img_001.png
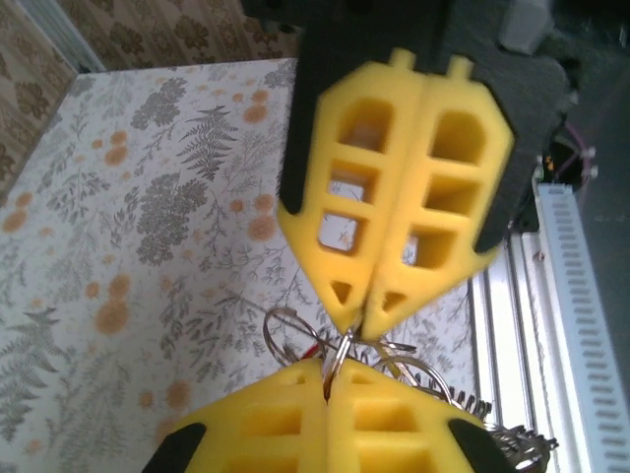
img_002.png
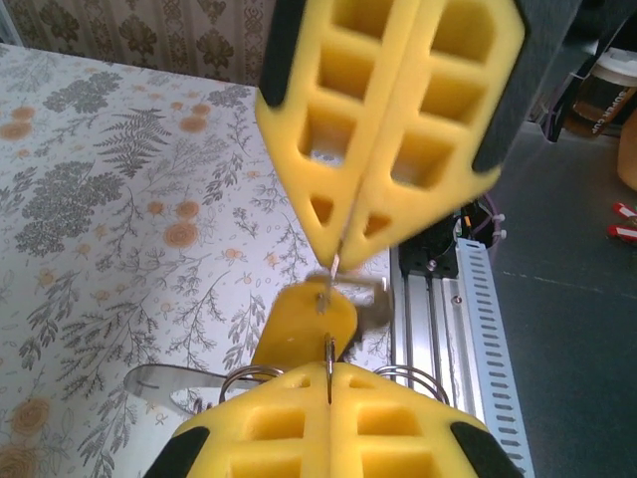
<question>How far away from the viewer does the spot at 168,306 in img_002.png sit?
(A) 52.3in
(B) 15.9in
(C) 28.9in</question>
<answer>(B)</answer>
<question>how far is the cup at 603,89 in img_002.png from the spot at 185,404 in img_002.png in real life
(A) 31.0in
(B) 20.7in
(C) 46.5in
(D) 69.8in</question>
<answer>(A)</answer>
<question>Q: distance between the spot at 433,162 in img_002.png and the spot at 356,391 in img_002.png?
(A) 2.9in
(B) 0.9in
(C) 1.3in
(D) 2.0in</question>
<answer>(D)</answer>
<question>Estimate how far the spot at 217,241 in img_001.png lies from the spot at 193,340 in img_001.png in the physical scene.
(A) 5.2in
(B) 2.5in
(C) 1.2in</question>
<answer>(A)</answer>
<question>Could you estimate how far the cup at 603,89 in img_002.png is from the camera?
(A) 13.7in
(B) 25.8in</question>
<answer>(B)</answer>
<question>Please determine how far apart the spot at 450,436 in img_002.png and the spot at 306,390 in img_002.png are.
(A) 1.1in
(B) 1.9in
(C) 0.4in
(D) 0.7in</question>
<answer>(A)</answer>
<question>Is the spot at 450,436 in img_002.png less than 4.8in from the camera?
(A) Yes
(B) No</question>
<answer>(A)</answer>
